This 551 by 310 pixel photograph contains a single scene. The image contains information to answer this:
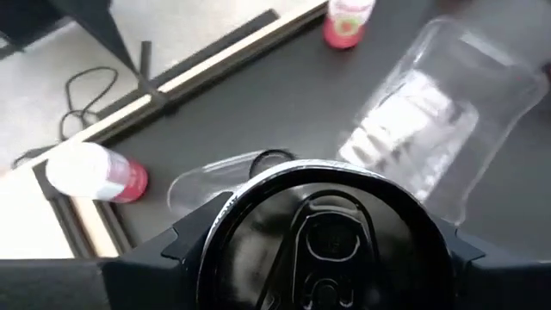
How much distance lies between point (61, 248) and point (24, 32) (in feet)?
5.258

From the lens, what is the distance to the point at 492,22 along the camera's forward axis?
514 mm

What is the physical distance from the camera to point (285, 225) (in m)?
0.080

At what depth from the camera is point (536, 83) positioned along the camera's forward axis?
1.583 ft

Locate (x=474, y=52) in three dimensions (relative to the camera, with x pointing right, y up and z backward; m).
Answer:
(0.356, 0.192, -0.499)

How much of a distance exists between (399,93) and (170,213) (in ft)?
1.390

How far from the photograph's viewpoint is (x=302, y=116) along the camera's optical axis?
466 millimetres

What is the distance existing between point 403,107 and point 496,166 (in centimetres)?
17.4

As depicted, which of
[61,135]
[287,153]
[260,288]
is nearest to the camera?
[260,288]

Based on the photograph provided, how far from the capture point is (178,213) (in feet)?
1.391

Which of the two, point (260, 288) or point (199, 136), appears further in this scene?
point (199, 136)

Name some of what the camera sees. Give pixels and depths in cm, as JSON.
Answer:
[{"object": "red can", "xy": [95, 172], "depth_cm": 32.5}, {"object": "dark soda can", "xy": [323, 232], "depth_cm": 7.8}]

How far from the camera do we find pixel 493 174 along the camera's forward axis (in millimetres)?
442

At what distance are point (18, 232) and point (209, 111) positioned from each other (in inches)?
13.27

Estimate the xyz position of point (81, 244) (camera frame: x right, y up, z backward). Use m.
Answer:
(-0.284, -0.124, -0.399)

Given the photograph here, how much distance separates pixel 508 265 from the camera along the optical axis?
0.053m

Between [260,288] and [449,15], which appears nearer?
[260,288]

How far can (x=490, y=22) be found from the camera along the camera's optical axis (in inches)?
20.24
